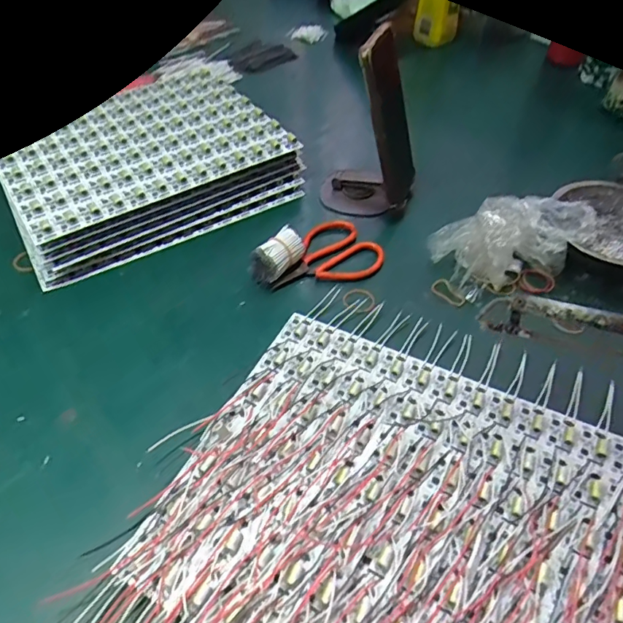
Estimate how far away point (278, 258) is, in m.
0.476
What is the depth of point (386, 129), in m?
0.472
